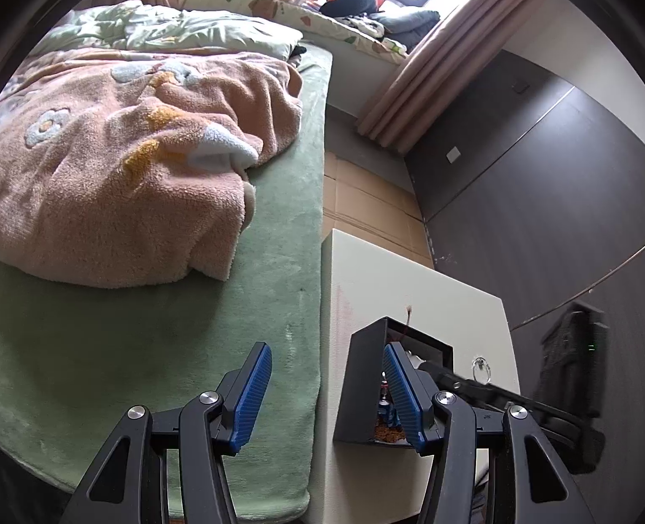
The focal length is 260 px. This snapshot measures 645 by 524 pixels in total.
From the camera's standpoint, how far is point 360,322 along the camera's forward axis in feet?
0.942

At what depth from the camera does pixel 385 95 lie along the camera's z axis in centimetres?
127.5

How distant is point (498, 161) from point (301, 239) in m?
1.161

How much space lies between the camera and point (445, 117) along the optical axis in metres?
1.403

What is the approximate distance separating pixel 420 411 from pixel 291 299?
0.677 ft

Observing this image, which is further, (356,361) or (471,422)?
(356,361)

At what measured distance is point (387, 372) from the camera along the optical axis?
0.107 meters

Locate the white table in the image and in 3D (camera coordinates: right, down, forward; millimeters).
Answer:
(450, 291), at (222, 48, 409)

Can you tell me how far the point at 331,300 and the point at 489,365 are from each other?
1.069 feet

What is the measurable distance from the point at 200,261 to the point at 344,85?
1.659 m

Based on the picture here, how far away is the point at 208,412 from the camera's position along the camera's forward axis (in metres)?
0.066

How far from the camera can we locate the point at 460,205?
1140 mm

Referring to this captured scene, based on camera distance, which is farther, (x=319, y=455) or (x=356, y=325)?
(x=356, y=325)

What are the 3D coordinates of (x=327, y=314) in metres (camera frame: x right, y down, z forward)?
(0.006, 0.057, 0.275)

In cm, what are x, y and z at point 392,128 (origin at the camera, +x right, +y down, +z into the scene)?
(44.0, -86.1, 146.9)

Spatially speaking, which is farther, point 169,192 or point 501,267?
point 501,267

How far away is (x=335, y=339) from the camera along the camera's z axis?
261 mm

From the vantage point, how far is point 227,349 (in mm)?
206
